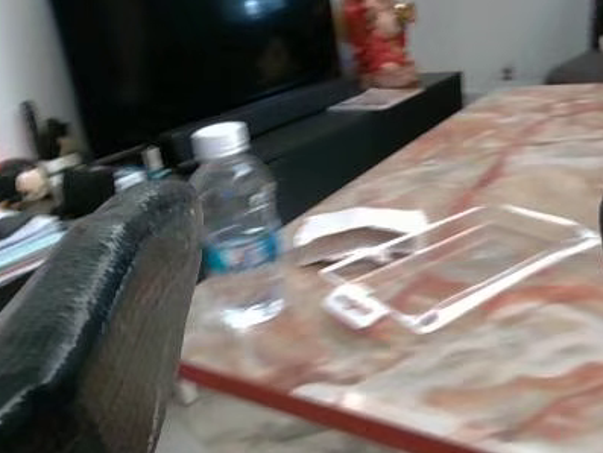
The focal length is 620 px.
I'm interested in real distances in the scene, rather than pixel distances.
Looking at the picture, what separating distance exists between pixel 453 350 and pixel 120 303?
0.314m

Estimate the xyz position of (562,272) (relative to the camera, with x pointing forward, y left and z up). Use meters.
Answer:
(0.415, -0.178, -0.031)

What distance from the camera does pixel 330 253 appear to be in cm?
48.6

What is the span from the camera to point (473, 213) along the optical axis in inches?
20.96

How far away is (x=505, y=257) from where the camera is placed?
447 mm

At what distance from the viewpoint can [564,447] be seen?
0.272 meters

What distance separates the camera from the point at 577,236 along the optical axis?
448mm

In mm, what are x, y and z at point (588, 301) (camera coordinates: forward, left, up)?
(377, -178, -47)

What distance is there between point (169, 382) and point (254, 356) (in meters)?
0.300

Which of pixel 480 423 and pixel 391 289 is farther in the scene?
pixel 391 289

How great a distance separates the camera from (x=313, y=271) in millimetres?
471

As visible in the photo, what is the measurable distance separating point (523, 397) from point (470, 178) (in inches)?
13.87

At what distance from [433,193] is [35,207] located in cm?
97.8

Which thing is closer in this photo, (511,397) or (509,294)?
(511,397)

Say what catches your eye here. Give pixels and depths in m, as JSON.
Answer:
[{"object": "bottle", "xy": [236, 230], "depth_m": 0.388}]

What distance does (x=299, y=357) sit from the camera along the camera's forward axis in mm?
369

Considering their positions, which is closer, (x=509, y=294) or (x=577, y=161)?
(x=509, y=294)

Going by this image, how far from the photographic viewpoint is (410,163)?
71.8 cm
